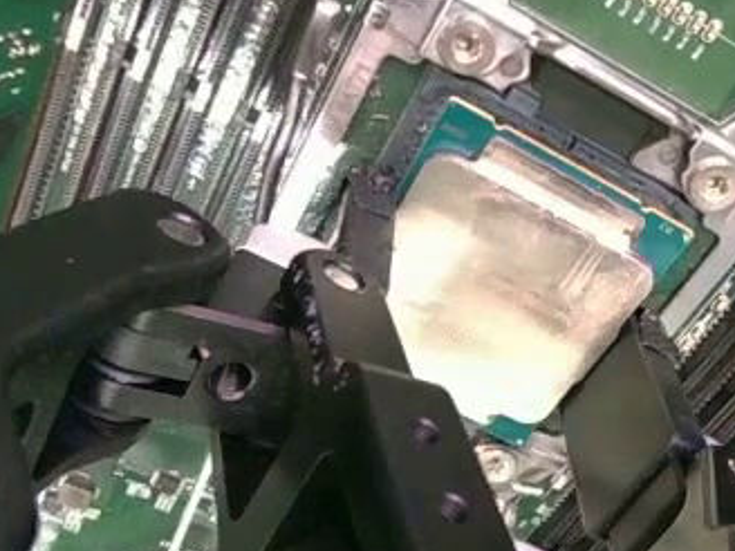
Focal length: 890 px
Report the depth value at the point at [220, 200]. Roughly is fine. 16 cm
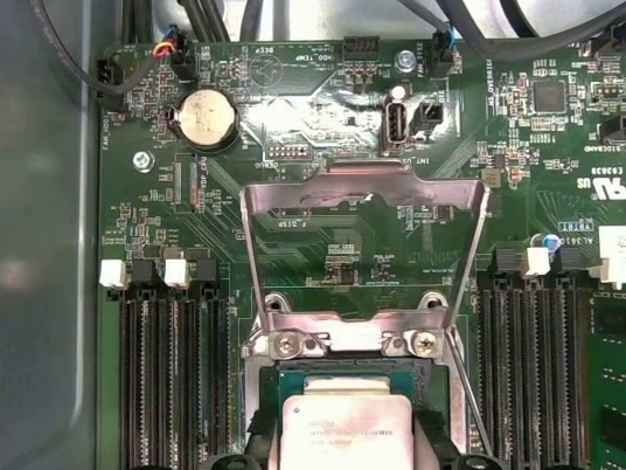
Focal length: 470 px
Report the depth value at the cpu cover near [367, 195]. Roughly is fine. 16 cm
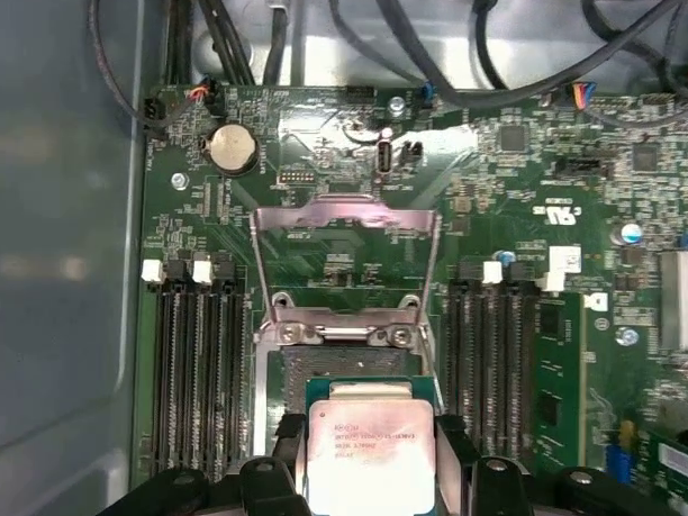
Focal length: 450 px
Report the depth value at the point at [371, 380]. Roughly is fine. 16 cm
